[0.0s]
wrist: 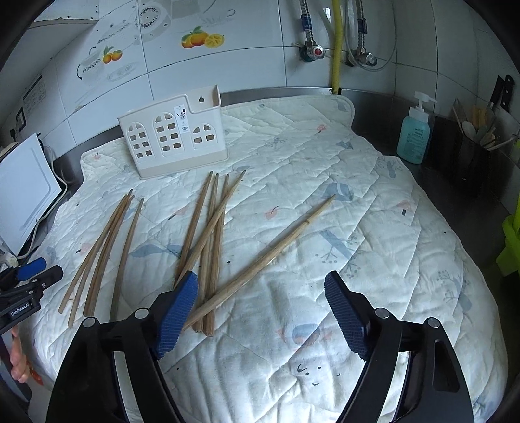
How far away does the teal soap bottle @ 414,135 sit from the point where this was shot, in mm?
About 295 mm.

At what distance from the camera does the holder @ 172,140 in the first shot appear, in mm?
About 311 mm.

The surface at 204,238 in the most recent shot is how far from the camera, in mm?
About 208 mm.

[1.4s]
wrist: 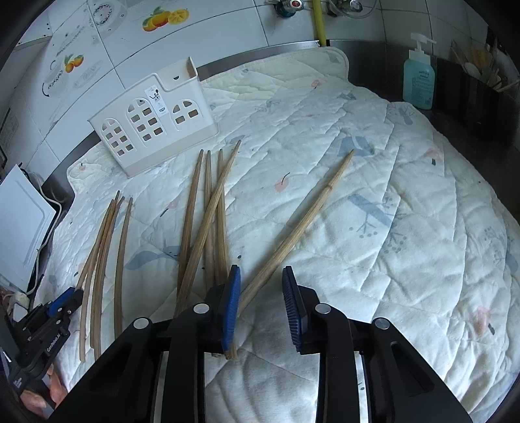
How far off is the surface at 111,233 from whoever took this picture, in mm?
About 219 mm.

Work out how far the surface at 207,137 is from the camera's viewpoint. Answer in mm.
About 296 mm.

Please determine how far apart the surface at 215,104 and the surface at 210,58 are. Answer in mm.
About 111 mm.

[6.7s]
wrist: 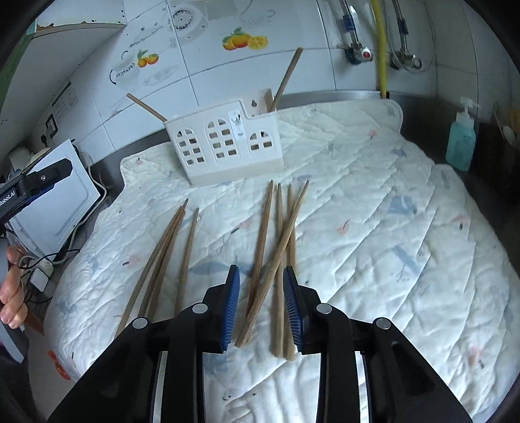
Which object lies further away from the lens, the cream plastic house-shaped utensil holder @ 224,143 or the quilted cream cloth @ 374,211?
The cream plastic house-shaped utensil holder.

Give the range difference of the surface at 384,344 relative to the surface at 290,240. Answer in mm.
About -166 mm.

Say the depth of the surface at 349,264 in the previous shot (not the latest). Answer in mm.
About 124 mm.

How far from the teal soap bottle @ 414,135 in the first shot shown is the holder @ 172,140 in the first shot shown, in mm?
About 480 mm.

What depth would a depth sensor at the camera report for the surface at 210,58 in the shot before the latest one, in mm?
About 311 mm.

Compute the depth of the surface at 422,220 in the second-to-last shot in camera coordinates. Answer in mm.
About 122 mm.

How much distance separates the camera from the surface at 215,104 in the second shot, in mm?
About 362 mm.

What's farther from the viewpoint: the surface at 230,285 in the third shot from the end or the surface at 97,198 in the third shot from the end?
The surface at 97,198 in the third shot from the end.

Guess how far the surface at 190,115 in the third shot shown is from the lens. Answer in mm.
About 279 mm.

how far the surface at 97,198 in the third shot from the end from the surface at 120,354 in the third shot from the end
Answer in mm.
About 358 mm.

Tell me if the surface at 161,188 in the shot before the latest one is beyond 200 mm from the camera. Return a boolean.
True

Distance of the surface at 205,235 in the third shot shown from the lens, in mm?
About 265 mm.

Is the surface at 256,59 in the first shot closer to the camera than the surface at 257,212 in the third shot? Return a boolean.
False

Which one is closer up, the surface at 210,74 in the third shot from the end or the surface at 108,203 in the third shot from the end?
The surface at 108,203 in the third shot from the end.

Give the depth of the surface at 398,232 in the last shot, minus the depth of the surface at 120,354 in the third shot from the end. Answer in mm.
69 mm.

